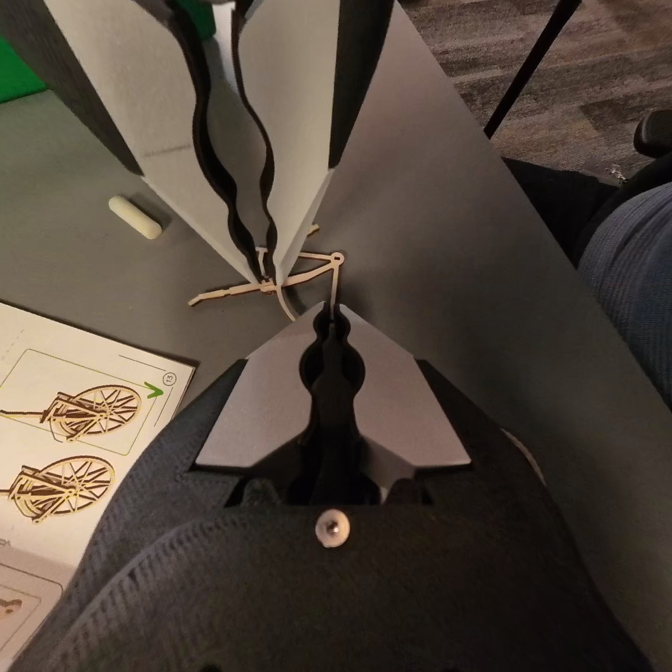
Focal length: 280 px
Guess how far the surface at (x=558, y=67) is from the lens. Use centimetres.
That's 133.4 cm.
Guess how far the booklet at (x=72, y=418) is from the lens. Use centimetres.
That's 12.7 cm.
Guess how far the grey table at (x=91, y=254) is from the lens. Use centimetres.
That's 14.9 cm.
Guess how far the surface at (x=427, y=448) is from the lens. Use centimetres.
That's 6.8 cm.
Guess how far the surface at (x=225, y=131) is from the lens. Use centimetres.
That's 18.1 cm.
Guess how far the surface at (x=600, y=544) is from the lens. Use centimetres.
That's 13.4 cm.
